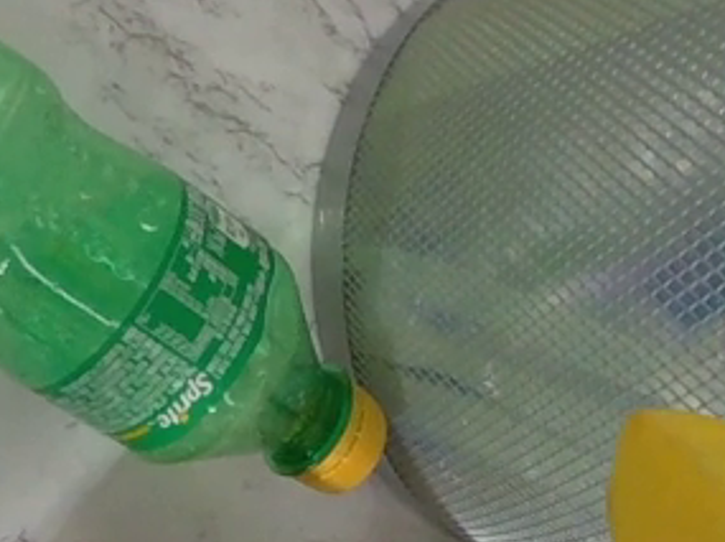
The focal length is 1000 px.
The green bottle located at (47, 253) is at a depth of 0.20 metres.
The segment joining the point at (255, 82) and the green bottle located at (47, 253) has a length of 0.11 metres.
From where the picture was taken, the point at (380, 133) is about 0.29 metres away.
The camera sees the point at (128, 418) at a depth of 0.23 metres.
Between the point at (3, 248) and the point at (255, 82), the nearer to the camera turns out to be the point at (3, 248).
